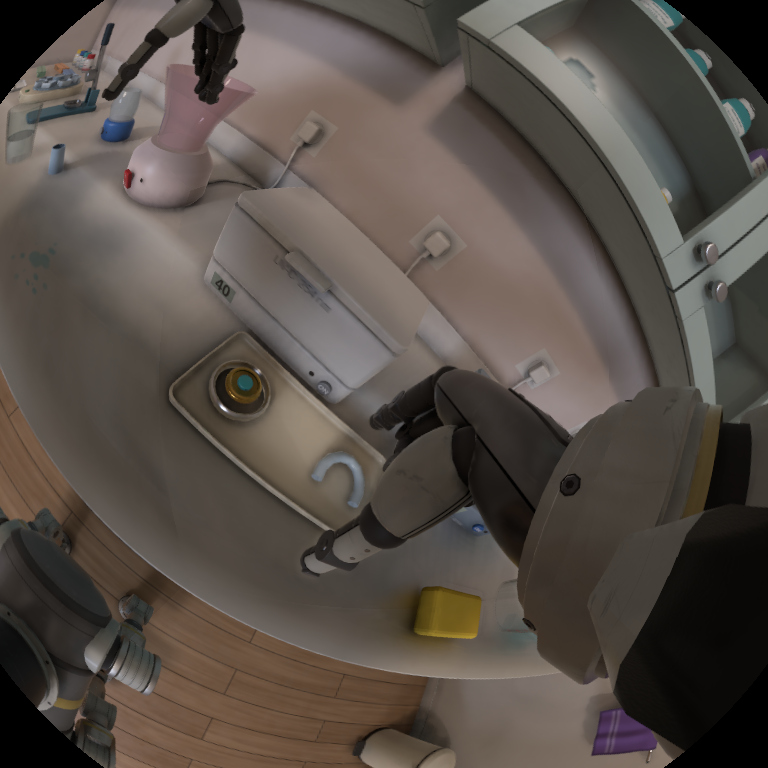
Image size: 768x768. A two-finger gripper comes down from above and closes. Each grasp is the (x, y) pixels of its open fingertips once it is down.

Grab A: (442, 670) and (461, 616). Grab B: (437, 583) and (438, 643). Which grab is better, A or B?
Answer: B

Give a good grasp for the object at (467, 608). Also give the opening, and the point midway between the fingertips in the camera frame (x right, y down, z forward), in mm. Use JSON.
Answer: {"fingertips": [[438, 643], [448, 585]], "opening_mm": 85, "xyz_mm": [77, 295, 278]}

